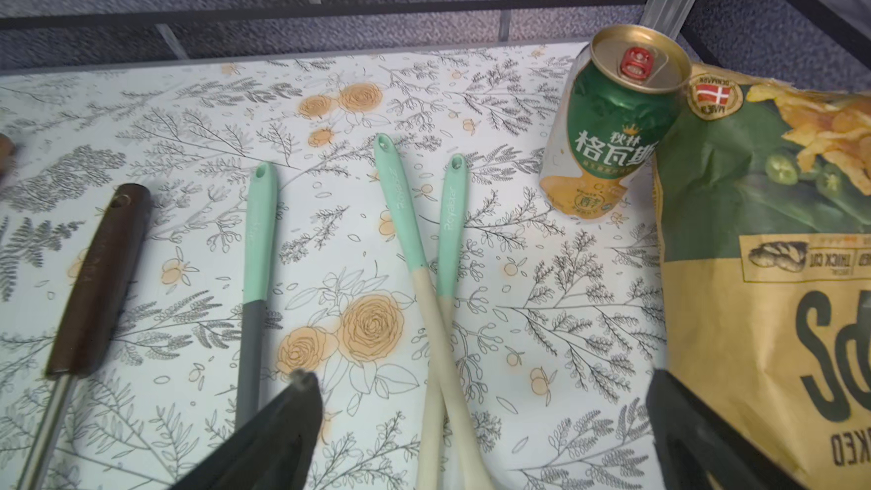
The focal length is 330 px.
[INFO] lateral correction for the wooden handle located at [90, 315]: left
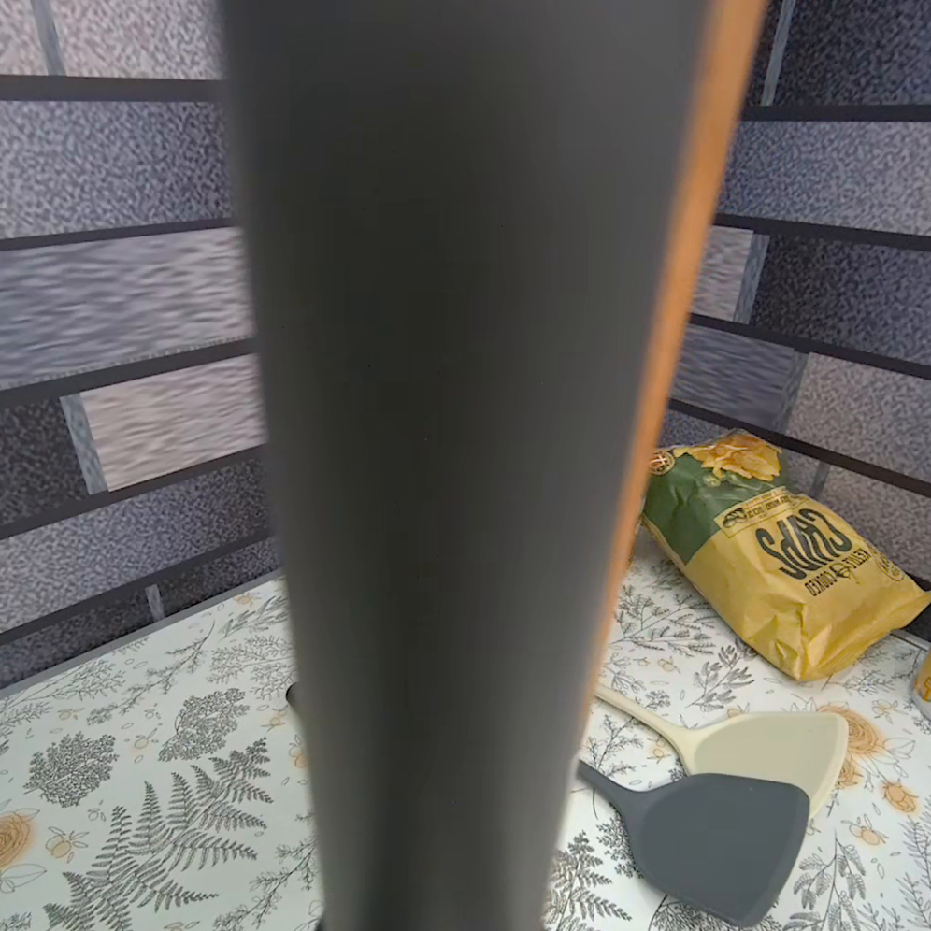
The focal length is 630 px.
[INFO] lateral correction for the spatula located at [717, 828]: right
